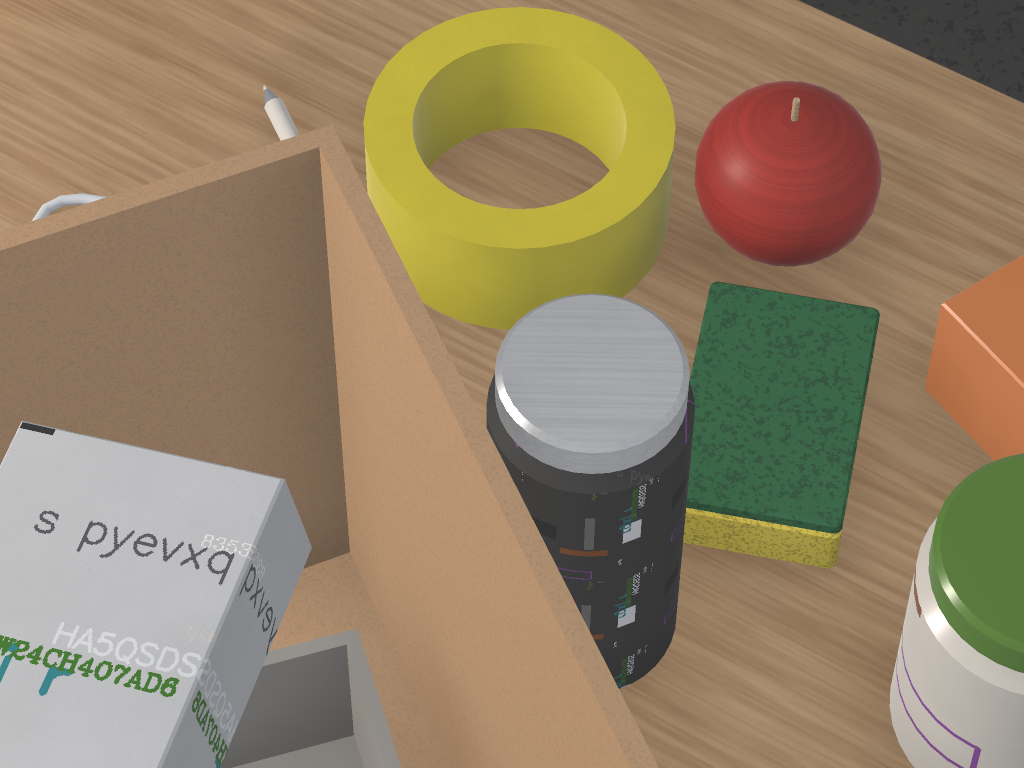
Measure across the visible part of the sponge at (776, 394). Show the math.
Actual span: about 9.5 cm
Endpoints: (748, 553), (794, 294)
Span in pixels = sqrt((794 - 748)^2 + (553 - 294)^2) = 263 px
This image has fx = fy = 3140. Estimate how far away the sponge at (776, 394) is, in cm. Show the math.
Distance from the camera = focal length * actual span / span in pixels = 3140 * 9.5 / 263 = 113.4 cm
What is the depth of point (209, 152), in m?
1.166
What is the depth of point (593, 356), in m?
0.932
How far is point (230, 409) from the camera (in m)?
0.968
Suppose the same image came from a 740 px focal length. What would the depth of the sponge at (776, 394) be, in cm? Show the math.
Distance from the camera = focal length * actual span / span in pixels = 740 * 9.5 / 263 = 26.7 cm
